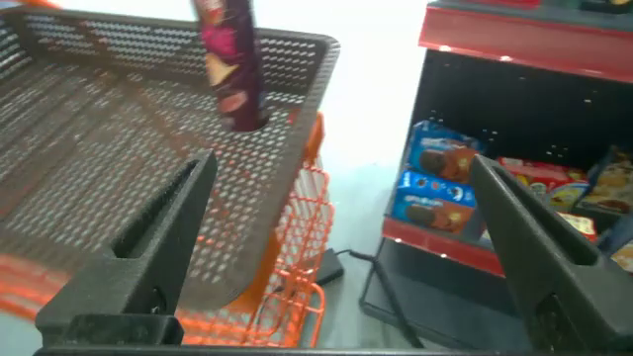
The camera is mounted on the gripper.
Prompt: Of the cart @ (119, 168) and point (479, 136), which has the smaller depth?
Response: the cart @ (119, 168)

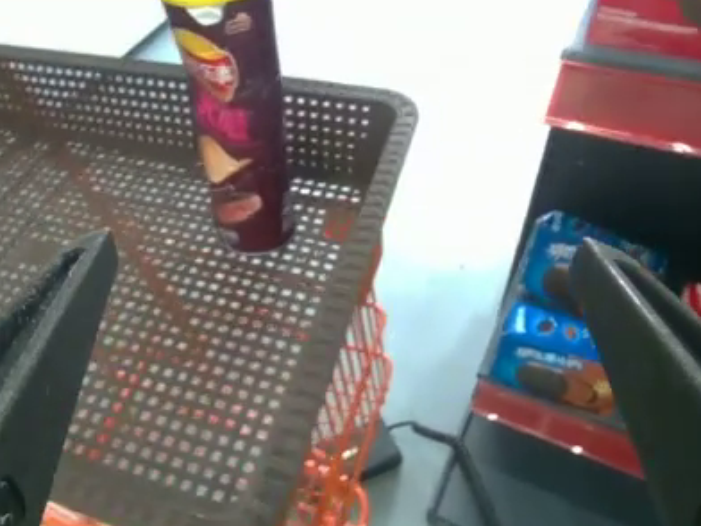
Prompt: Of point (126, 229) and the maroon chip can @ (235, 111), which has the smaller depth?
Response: the maroon chip can @ (235, 111)

